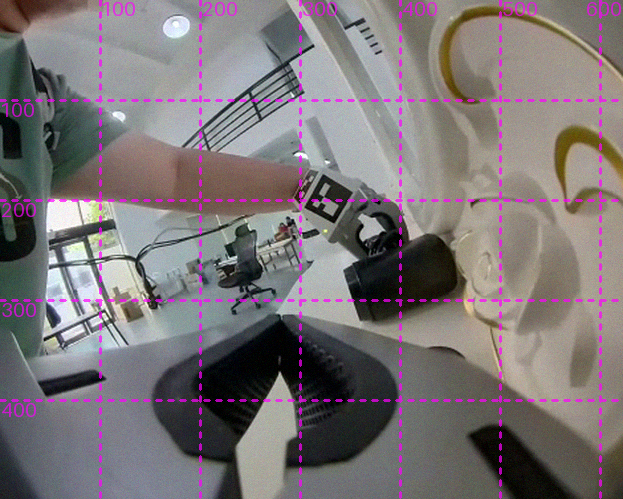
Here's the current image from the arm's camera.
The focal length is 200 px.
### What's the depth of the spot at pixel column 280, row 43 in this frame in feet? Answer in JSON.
{"value_ft": 11.1}

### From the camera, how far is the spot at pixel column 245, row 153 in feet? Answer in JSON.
{"value_ft": 11.5}

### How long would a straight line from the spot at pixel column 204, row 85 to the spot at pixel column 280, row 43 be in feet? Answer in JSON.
{"value_ft": 7.3}

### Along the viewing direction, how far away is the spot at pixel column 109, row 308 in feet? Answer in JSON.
{"value_ft": 11.9}

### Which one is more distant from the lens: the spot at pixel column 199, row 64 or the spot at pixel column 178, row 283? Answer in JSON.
{"value": "spot at pixel column 178, row 283"}

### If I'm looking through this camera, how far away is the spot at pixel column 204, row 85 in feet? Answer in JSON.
{"value_ft": 10.7}

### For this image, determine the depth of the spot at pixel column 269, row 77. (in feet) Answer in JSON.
{"value_ft": 9.5}

